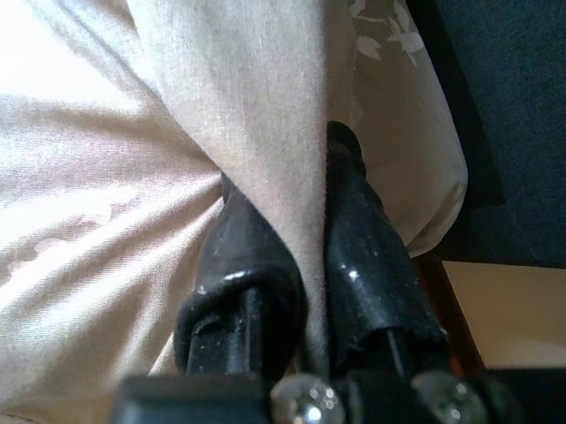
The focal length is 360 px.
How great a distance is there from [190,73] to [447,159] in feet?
0.93

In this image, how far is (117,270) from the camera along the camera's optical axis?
91 mm

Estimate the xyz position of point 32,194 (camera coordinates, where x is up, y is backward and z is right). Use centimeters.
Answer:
(0.4, -8.9, -6.4)

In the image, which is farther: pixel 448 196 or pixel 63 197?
pixel 448 196

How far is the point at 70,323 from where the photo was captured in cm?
8.8

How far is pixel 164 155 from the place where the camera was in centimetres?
9.2

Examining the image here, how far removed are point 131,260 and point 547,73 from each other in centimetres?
27.4

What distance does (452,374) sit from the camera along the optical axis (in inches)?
2.38

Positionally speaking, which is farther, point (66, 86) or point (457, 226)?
point (457, 226)

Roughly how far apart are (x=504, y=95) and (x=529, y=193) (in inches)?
3.07

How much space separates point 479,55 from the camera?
0.870 feet

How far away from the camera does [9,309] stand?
0.09 meters

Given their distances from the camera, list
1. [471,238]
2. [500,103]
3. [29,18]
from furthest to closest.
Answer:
1. [471,238]
2. [500,103]
3. [29,18]

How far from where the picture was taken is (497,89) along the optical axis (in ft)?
0.86

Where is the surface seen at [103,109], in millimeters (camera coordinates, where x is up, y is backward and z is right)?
(25, -87, -44)

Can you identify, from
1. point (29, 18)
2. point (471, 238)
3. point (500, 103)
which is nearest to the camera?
point (29, 18)

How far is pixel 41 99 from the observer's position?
8.7cm

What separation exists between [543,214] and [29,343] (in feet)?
1.04

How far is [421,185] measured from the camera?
0.29m

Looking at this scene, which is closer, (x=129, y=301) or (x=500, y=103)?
(x=129, y=301)

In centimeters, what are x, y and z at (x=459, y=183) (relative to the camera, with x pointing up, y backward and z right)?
(2.2, -30.4, 15.5)

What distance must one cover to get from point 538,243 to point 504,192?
1.87 inches

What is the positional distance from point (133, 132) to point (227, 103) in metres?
0.04
